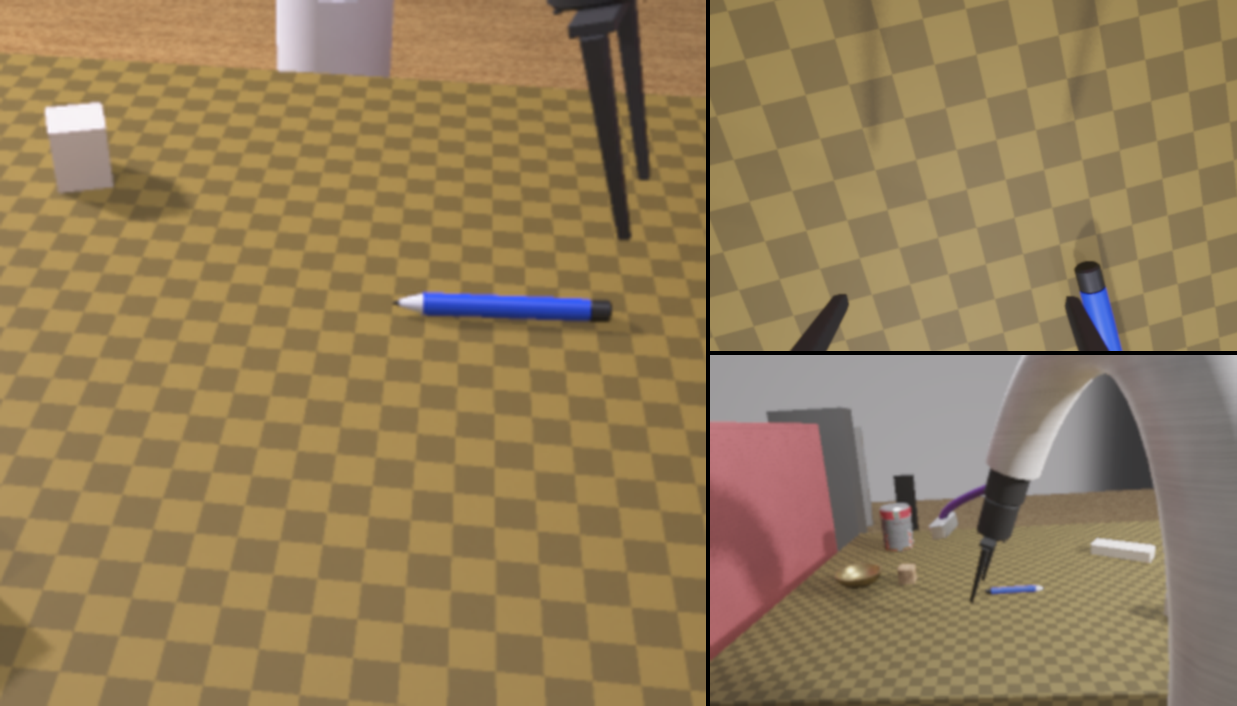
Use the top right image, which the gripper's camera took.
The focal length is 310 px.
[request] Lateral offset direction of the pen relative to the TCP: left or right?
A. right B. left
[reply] A
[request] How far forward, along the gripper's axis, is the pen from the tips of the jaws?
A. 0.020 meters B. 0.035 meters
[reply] A
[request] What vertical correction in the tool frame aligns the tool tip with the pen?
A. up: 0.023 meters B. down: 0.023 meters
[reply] B
